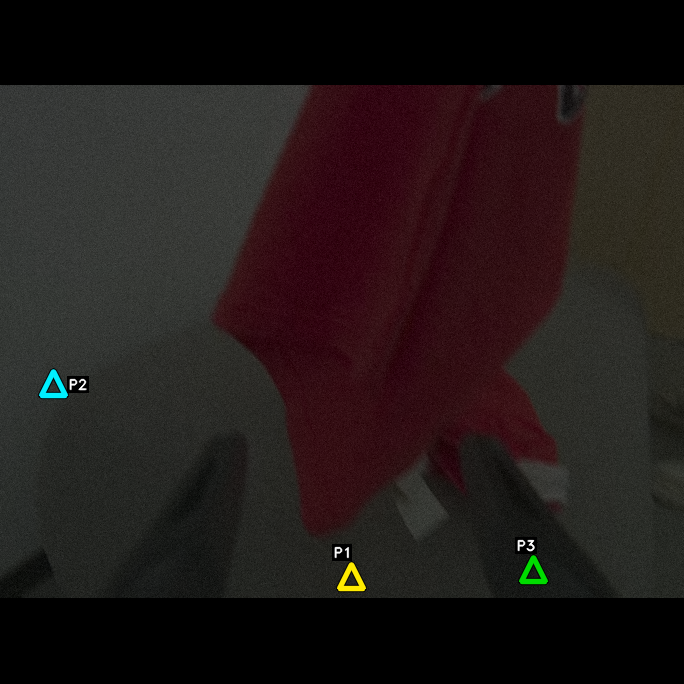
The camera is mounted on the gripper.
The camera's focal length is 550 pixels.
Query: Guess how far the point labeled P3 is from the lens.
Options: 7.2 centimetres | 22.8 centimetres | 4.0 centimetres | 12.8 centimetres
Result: 7.2 centimetres
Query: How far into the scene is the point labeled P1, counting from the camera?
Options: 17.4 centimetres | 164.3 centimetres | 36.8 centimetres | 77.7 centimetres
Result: 36.8 centimetres
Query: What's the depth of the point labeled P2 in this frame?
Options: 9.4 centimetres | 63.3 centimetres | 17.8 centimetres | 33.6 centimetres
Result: 63.3 centimetres
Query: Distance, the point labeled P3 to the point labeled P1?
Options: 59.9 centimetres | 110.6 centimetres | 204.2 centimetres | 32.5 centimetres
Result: 32.5 centimetres
